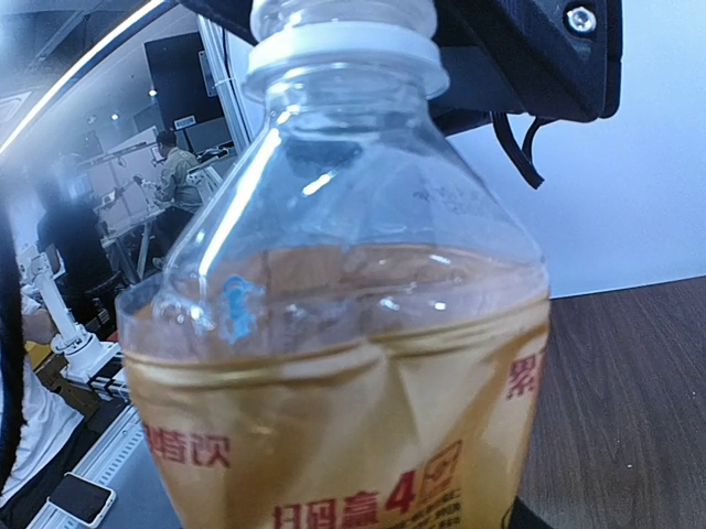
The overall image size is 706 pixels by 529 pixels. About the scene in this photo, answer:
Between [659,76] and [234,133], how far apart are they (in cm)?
81.0

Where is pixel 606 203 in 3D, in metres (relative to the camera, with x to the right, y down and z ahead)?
(0.448, -0.107, 0.570)

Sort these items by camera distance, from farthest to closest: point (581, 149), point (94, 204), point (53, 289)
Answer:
point (94, 204)
point (53, 289)
point (581, 149)

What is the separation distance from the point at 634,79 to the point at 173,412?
72.6 centimetres

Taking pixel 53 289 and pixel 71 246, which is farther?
pixel 71 246

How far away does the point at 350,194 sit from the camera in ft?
0.187

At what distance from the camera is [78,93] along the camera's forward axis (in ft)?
9.222

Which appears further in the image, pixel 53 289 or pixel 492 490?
pixel 53 289

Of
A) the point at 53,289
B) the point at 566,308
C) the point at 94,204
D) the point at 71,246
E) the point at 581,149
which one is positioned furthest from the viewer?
the point at 94,204

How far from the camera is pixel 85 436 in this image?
638 mm

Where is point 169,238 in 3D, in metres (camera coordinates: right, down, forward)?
(-1.883, -0.236, 3.408)

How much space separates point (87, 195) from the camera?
2762 millimetres

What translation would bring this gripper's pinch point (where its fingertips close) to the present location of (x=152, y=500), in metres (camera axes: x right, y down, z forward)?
(-0.309, 0.303, 0.330)

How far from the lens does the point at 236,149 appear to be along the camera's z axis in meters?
0.711

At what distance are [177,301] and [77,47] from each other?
4086mm

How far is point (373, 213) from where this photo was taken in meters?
0.056

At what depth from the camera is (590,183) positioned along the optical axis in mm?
564

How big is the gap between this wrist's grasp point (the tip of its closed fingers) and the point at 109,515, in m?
0.594

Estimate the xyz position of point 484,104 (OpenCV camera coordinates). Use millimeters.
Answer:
(37, -46, 99)

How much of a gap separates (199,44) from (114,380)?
80.0 cm

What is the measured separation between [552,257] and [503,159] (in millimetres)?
209

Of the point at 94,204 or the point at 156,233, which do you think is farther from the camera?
the point at 156,233

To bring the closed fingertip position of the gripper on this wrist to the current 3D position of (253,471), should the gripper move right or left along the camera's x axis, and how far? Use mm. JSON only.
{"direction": "left", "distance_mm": 17}

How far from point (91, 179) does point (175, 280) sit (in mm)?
3802

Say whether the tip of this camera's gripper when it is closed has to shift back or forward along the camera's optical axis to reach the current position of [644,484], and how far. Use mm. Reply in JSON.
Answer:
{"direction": "forward", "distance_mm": 180}

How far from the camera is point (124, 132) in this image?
3107 millimetres

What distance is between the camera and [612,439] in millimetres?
342
